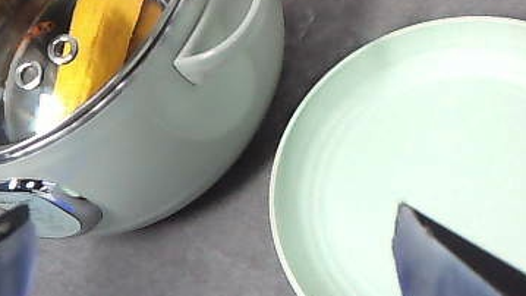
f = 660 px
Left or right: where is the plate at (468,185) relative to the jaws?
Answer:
right
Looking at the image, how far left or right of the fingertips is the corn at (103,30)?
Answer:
7.3 centimetres left
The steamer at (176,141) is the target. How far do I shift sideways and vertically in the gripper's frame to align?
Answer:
2.1 centimetres left; 8.8 centimetres down
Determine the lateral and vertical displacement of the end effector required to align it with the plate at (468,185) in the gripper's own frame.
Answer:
13.9 centimetres right; 10.7 centimetres down
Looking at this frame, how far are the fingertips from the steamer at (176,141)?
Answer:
about 24.1 centimetres
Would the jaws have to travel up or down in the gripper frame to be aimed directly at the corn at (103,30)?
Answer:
down
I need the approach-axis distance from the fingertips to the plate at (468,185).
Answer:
about 20.6 centimetres
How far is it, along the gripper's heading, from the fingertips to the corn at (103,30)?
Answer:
about 30.4 centimetres
